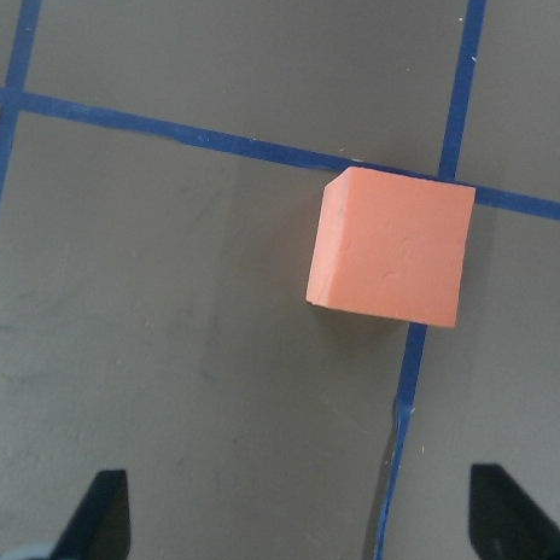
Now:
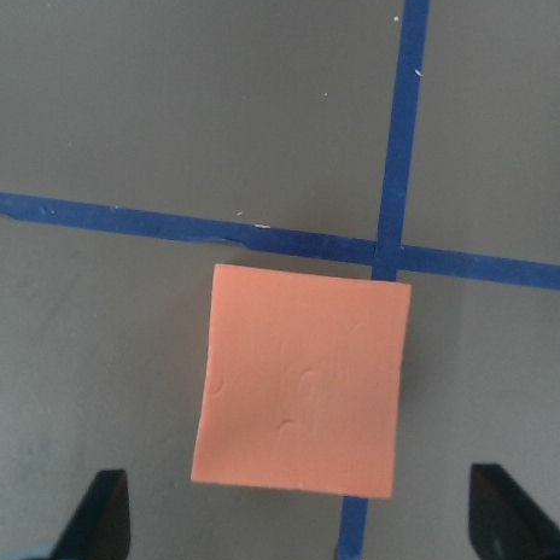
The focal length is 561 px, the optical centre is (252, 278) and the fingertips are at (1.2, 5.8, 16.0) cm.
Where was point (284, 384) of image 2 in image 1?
[390, 248]
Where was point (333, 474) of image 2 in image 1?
[418, 309]
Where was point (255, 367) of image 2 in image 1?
[372, 235]
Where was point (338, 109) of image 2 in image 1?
[415, 80]
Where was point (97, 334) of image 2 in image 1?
[233, 230]
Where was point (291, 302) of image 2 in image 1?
[397, 194]
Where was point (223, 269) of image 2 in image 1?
[354, 168]
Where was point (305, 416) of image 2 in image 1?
[402, 270]
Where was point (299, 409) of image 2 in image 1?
[399, 265]
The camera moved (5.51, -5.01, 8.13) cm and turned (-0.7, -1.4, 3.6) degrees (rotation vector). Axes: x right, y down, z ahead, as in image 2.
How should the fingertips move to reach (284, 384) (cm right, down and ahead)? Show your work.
In image 1: (390, 248)
Lens distortion: small
With the camera's turn undone = (390, 248) rotated by (0.7, 1.4, -3.6) degrees = (402, 232)
Parallax in y = 232 - 384 = -152 px
Pixels from centre = 232 - 278 = -46 px
Depth = (focal length * move down - pixels from centre * move ahead) / parallax = (561 * (-5.01) - (-46) * 8.13) / (-152) = (-2810.61 - (-373.98)) / (-152) = -2436.63 / (-152) = 16.0 cm
Right of the camera = (x - centre x) * depth / focal length = (284 - 252) * 16.0 / 561 = 0.9 cm
Down from the camera = (y - centre y) * depth / focal length = (384 - 278) * 16.0 / 561 = 3.0 cm
Offset = (right, down, depth) - fingertips = (0.9, 3.0, 16.0) - (1.2, 5.8, 16.0) = (-0.3, -2.8, 0.0) cm
Between the fingers? no
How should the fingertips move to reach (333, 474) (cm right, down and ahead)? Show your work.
In image 1: (418, 309)
Lens distortion: small
With the camera's turn undone = (418, 309) rotated by (0.7, 1.4, -3.6) degrees = (434, 291)
Parallax in y = 291 - 474 = -183 px
Pixels from centre = 291 - 278 = 13 px
Depth = (focal length * move down - pixels from centre * move ahead) / parallax = (561 * (-5.01) - 13 * 8.13) / (-183) = (-2810.61 - 105.69) / (-183) = -2916.3 / (-183) = 15.9 cm
Right of the camera = (x - centre x) * depth / focal length = (333 - 252) * 15.9 / 561 = 2.3 cm
Down from the camera = (y - centre y) * depth / focal length = (474 - 278) * 15.9 / 561 = 5.6 cm
Offset = (right, down, depth) - fingertips = (2.3, 5.6, 15.9) - (1.2, 5.8, 16.0) = (1.1, -0.2, -0.1) cm
Between the fingers? yes
